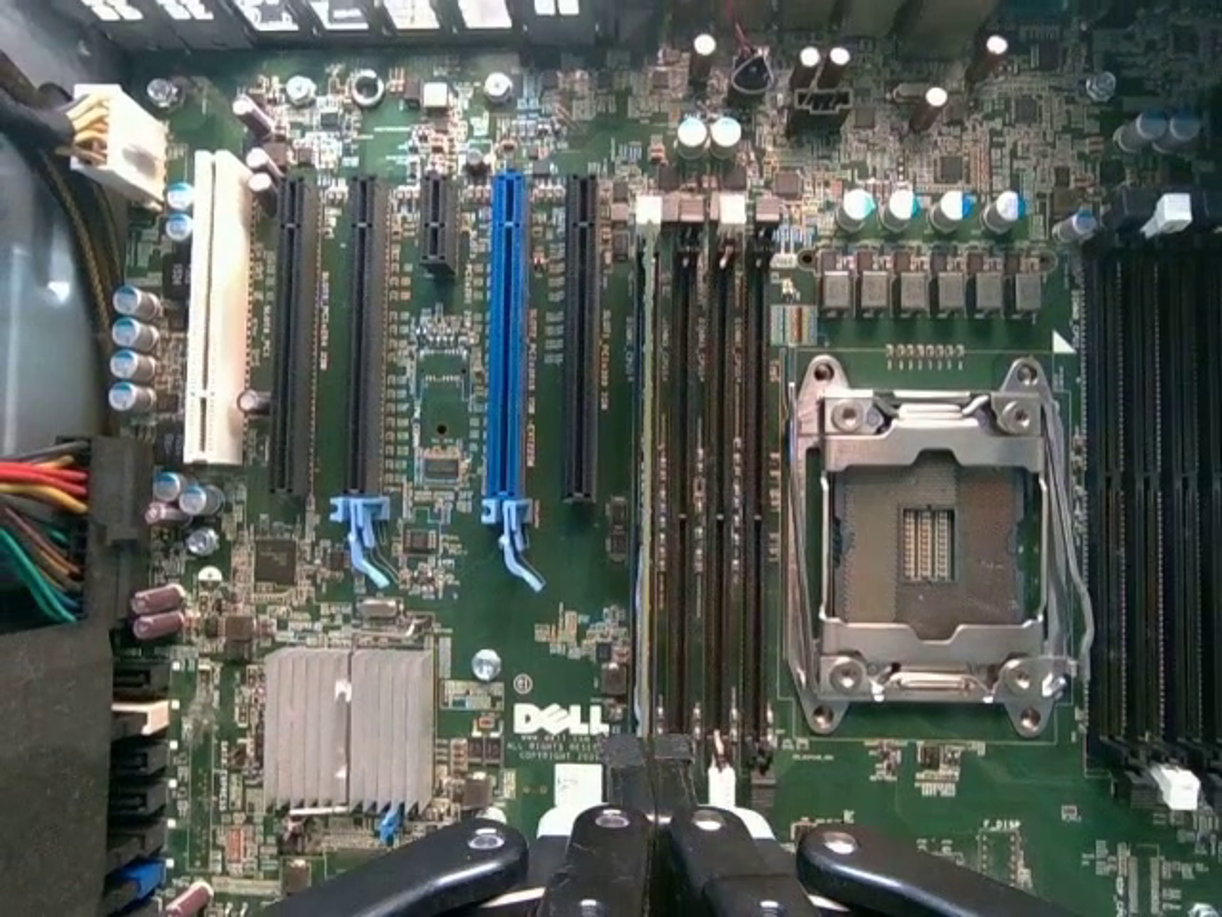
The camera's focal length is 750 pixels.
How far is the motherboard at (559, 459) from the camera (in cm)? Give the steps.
Physical span ≈ 26.0 cm
Endpoints: (157, 459), (1085, 459)
Span in the image = 1085 - 157 = 928 px
Distance = focal length * physical span / span in the image = 750 * 26.0 / 928 = 21.0 cm
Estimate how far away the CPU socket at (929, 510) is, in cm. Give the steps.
Physical span ≈ 8.3 cm
Endpoints: (926, 702), (931, 392)
Span in the image = sqrt((931 - 926)^2 + (702 - 392)^2) = 310 px
Distance = focal length * physical span / span in the image = 750 * 8.3 / 310 = 20.1 cm
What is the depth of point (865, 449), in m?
0.20
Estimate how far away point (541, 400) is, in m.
0.21
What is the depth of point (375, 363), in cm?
21.1
